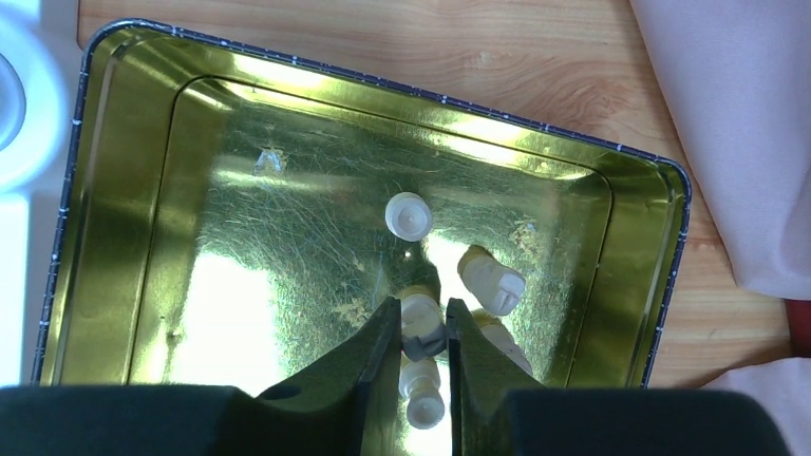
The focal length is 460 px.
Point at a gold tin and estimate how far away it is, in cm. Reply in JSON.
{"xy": [231, 259], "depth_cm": 16.9}
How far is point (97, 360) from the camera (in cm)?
14.0
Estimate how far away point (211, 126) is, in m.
0.162
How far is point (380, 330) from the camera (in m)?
0.109
